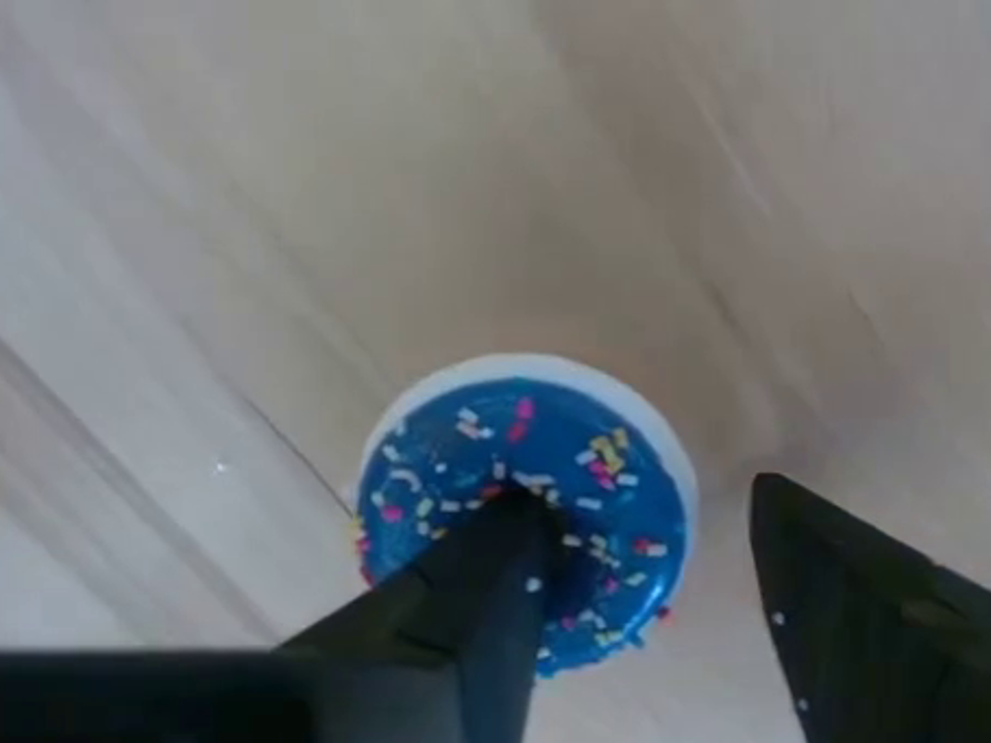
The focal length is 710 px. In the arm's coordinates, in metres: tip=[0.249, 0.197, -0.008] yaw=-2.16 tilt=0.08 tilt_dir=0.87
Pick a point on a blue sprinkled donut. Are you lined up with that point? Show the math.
Blue sprinkled donut: pixel (567, 454)
Where the gripper would land: (666, 515)
Error right in the image ≈ -0.013 m
Error up in the image ≈ 0.021 m
Image right, in the arm's axes = (cos(yaw), sin(yaw)) = (cos(-2.16), sin(-2.16)) = (-0.556, -0.831)
Image up, in the arm's axes = (-sin(yaw), cos(yaw)) = (0.831, -0.556)
Move = error right × image right + error up × image up = -0.013 × (-0.556, -0.831) + 0.021 × (0.831, -0.556) = (0.025, -0.001) m
New position = tip + move = (0.249, 0.197) + (0.025, -0.001) = (0.274, 0.196) m
Distance to move = √(0.025² + (-0.001)²) = 0.025 m
Lined up (within 0.02 m)? 0.025 ≥ 0.02, so no
